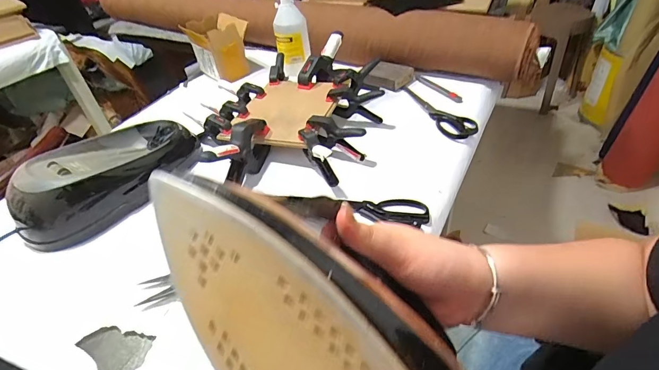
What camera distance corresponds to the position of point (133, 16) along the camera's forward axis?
1345 mm

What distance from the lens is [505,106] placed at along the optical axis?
186.5 centimetres

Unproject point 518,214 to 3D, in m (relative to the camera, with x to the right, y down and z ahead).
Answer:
(0.725, 0.113, 1.448)

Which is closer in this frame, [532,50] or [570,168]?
[532,50]

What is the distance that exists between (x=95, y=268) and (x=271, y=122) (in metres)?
0.348

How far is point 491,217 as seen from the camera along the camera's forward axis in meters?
1.429

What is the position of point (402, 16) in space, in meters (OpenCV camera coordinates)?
(0.156, -0.362, 0.807)

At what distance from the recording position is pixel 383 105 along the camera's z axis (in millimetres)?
750

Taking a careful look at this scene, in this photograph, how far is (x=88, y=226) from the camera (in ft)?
1.870

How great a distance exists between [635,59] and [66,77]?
2315 millimetres

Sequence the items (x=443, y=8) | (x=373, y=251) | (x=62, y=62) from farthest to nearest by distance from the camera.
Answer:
(x=62, y=62)
(x=443, y=8)
(x=373, y=251)

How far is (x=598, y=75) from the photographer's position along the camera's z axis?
1.583 meters

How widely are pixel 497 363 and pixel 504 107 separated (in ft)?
5.305

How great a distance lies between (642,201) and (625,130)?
0.880 ft

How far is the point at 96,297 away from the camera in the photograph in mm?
492

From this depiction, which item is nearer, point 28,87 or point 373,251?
point 373,251

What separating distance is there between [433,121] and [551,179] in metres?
1.129

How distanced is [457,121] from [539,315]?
436 mm

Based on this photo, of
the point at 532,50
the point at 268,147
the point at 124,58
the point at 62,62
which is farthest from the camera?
the point at 124,58

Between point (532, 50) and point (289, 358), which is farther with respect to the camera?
point (532, 50)

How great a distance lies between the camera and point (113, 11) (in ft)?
4.514

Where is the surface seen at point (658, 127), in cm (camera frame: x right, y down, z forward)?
(118.8, -20.8, 136.1)

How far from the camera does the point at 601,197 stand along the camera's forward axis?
1469mm
